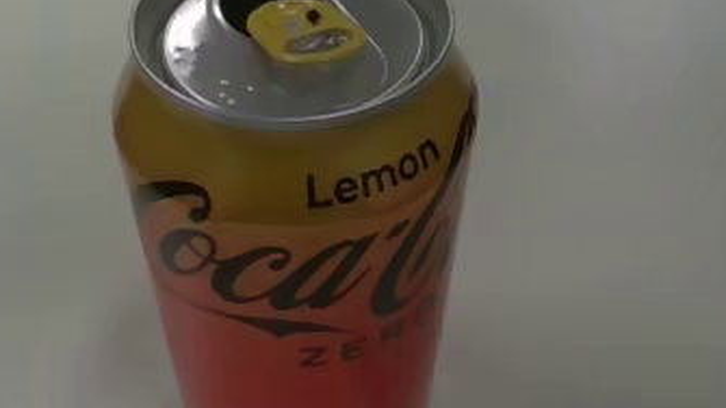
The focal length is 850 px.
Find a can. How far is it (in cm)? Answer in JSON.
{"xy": [302, 215], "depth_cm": 13.5}
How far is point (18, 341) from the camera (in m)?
0.245
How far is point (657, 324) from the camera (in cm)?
24.7
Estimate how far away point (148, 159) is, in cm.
14.0
